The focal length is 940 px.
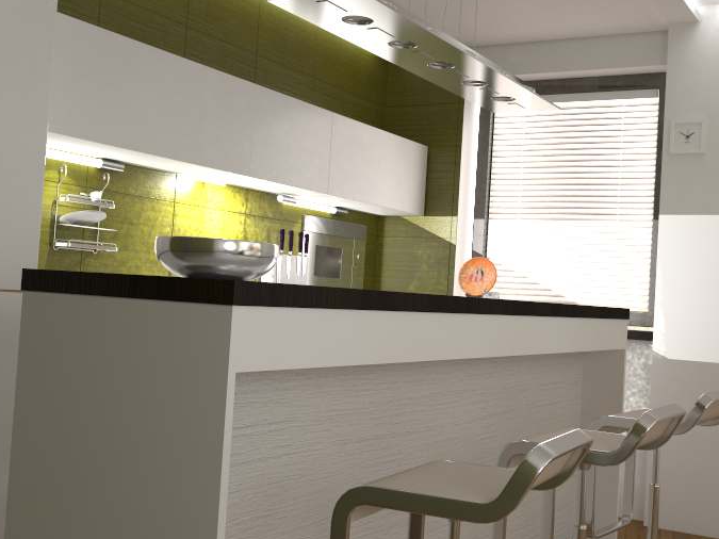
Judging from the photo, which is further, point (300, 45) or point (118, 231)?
point (300, 45)

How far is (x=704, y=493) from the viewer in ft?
15.6

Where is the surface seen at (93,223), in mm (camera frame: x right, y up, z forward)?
(-1117, 195, 4039)

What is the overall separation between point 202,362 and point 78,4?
2.43 metres

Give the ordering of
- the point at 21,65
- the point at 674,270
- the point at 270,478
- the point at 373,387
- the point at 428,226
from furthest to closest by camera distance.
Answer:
the point at 428,226 → the point at 674,270 → the point at 21,65 → the point at 373,387 → the point at 270,478

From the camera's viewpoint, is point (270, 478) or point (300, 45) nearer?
point (270, 478)

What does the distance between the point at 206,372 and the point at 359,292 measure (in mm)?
527

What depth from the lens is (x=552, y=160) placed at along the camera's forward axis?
18.4 feet

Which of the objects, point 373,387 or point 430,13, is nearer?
point 373,387

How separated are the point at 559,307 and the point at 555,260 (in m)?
1.94

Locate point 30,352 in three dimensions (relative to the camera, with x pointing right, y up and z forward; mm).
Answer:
(-789, -198, 2320)

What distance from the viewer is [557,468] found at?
80.0 inches

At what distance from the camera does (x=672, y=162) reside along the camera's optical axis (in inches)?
194

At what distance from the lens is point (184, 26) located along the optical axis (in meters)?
4.45

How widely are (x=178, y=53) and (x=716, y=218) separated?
9.20ft

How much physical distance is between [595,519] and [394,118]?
277cm

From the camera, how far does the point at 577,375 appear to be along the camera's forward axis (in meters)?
4.51

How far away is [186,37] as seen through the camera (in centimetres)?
447

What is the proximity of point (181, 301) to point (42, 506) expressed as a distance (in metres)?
0.63

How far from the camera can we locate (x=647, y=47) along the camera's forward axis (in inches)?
202

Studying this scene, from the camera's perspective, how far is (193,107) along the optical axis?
4038 millimetres

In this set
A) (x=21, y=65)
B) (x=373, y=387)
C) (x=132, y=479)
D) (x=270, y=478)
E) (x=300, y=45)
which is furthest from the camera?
(x=300, y=45)

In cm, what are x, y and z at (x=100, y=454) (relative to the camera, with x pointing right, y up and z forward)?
(-58, -42, 218)
